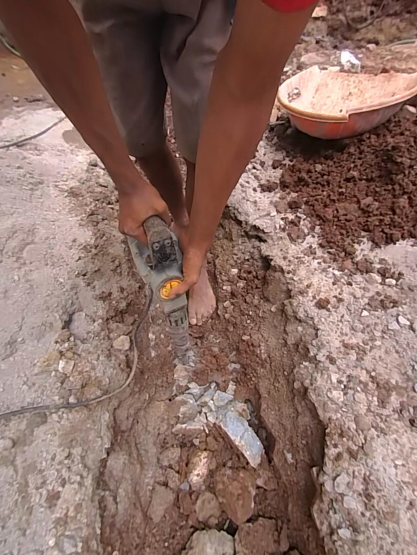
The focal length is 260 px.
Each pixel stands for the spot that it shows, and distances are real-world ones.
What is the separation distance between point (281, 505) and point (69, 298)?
73.8 cm

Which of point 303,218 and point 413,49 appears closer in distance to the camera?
point 303,218

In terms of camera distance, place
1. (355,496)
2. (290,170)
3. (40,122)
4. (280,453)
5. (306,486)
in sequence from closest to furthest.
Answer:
1. (355,496)
2. (306,486)
3. (280,453)
4. (290,170)
5. (40,122)

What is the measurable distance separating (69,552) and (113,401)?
237 millimetres

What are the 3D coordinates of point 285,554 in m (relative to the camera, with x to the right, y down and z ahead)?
(0.172, 0.621, 0.578)

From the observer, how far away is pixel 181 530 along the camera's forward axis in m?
0.605

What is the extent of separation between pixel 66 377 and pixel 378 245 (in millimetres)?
809

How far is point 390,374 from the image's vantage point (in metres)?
0.569

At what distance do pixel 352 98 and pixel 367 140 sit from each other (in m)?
0.278

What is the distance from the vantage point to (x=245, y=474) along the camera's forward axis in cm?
64.6

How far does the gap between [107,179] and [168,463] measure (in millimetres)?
911

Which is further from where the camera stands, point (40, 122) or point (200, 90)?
point (40, 122)

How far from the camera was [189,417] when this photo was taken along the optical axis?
0.709 metres

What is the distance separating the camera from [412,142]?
0.664m

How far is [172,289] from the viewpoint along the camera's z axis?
1.674ft

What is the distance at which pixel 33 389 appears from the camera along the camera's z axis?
0.517 metres

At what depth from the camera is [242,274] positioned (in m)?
0.847

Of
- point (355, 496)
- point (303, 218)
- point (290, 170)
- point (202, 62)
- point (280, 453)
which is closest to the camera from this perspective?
point (202, 62)

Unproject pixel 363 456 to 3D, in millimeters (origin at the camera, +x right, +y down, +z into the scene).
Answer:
(307, 356, 513)

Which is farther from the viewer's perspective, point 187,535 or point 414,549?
point 187,535

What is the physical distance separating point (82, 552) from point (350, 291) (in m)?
0.764

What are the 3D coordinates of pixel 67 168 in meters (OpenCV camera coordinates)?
(-0.504, -0.393, 0.928)

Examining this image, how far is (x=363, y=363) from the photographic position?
0.586 metres
